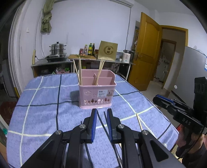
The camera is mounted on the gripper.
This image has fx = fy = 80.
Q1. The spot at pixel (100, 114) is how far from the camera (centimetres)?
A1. 30.8 centimetres

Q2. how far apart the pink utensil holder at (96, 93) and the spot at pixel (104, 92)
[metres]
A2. 0.031 metres

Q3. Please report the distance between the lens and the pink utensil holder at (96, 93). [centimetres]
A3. 30.2 centimetres

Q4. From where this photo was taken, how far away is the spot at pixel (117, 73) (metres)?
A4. 1.742 metres

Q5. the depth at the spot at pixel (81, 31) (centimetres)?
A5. 119.9 centimetres

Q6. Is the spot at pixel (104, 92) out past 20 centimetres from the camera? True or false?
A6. true

